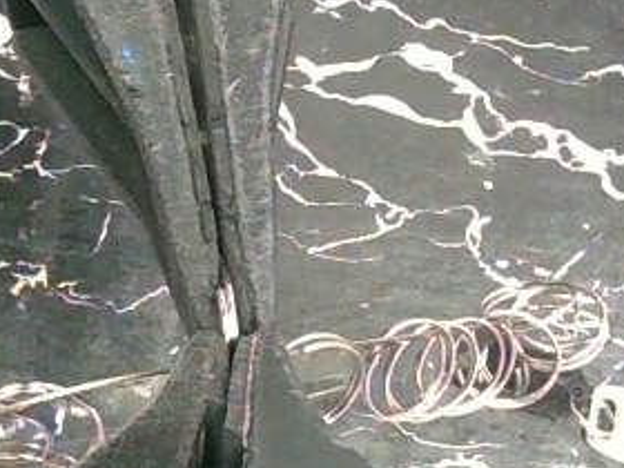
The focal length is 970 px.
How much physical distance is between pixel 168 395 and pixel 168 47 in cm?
5.2

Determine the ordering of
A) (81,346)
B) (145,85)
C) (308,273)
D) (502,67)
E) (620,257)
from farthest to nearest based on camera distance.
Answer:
1. (502,67)
2. (620,257)
3. (308,273)
4. (81,346)
5. (145,85)

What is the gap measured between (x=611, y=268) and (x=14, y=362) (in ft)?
0.691

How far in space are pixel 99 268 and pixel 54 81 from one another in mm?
143

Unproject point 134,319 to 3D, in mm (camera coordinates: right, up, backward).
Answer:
(-58, -28, -312)

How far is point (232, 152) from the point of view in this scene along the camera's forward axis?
0.144m

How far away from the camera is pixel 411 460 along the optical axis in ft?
1.014

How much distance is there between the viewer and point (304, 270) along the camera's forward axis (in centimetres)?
33.1

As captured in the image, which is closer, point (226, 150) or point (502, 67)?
point (226, 150)

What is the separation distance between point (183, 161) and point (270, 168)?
0.045 feet

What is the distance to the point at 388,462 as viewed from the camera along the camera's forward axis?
308 mm

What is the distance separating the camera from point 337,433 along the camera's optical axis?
1.012ft

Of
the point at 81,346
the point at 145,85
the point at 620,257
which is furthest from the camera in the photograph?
the point at 620,257

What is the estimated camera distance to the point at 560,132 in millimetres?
377

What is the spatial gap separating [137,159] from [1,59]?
20.8cm

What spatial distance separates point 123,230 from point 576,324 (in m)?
0.160

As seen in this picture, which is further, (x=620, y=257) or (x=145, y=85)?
(x=620, y=257)

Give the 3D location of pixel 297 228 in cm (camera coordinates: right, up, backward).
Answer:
(-0.5, 0.2, -33.8)

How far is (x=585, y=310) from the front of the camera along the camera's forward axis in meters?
0.344

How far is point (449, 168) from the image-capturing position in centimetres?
36.0

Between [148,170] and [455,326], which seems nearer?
[148,170]

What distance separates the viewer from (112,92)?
0.486 feet

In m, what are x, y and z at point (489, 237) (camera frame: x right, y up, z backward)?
(0.063, -0.001, -0.350)
